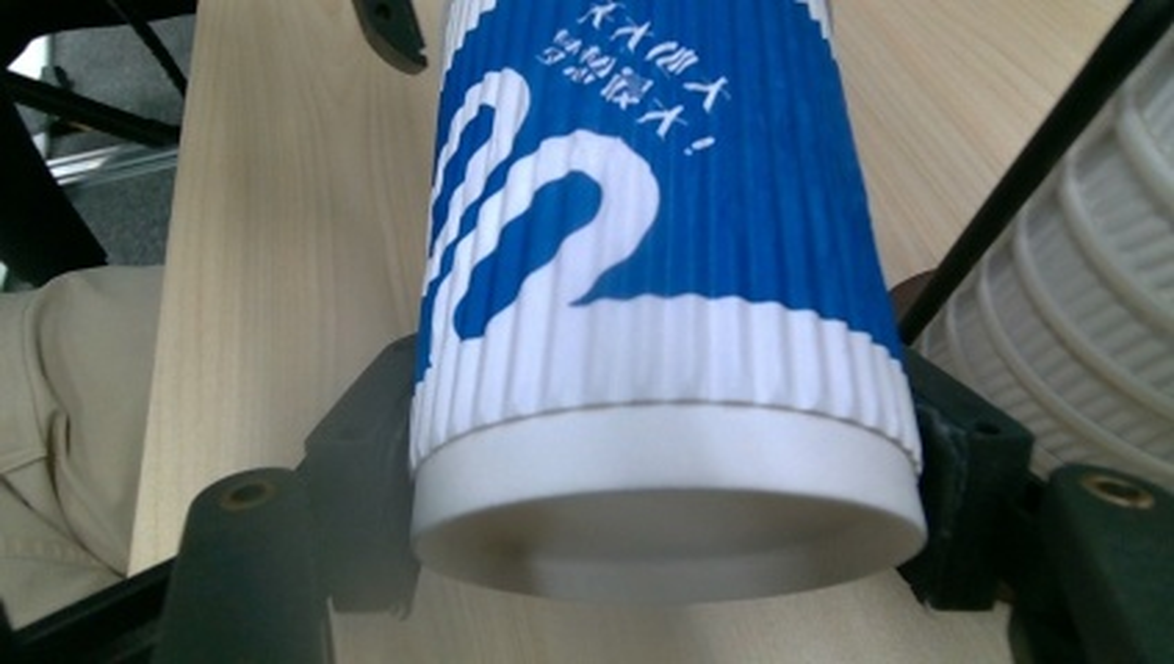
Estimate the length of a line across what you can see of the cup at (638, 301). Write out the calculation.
Physical span ≈ 5.3 cm
Edges: (425, 301), (887, 301)
Span in pixels = 887 − 425 = 462 px
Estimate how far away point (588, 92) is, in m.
0.067
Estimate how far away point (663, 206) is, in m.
0.061
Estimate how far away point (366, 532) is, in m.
0.070
